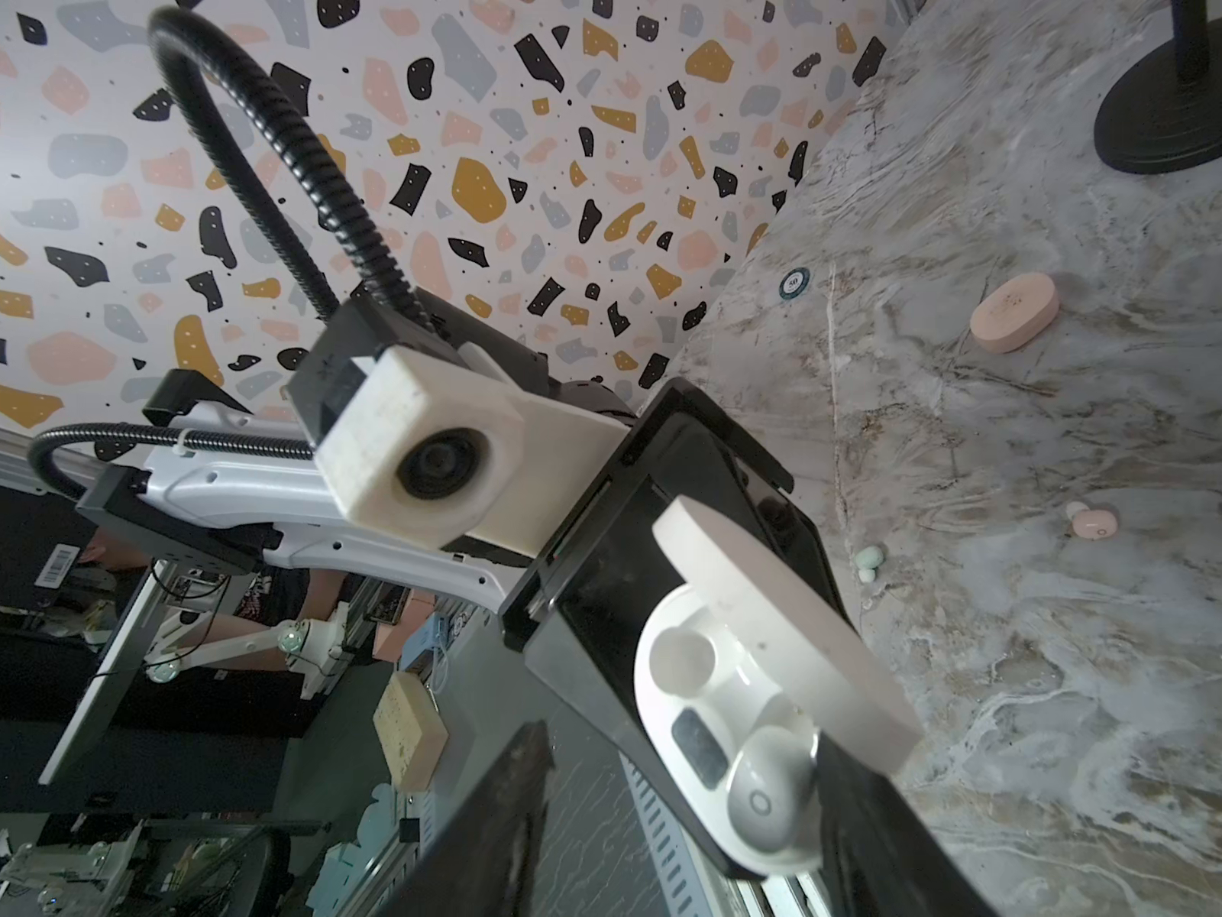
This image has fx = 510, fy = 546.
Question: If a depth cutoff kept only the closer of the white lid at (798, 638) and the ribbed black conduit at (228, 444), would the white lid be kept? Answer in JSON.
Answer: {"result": "yes"}

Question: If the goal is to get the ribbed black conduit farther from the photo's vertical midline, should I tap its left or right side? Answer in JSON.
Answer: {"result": "right"}

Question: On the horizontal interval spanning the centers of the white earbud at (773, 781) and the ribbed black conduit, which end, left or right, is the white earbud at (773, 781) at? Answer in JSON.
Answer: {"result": "right"}

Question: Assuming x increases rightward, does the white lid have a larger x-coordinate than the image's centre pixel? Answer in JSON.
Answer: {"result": "yes"}

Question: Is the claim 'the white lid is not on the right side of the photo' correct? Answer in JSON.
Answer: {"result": "no"}

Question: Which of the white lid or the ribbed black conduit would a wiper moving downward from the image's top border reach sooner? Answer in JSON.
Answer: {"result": "the ribbed black conduit"}

